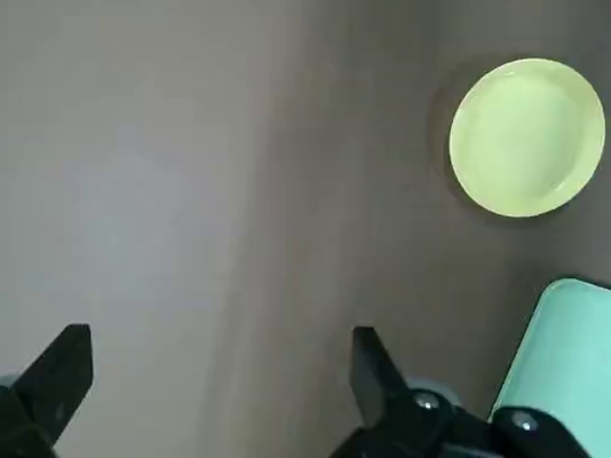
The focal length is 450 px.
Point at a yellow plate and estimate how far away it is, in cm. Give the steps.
Pixel: (528, 137)
Edge pixels: (527, 58), (527, 216)
Size in the image = 216 - 58 = 158 px
True size ~ 18.7 cm
Depth = focal length * true size / size in the image = 450 * 18.7 / 158 = 53.3 cm
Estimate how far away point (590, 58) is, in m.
0.53
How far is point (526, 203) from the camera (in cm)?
54.0
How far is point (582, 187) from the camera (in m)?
0.55
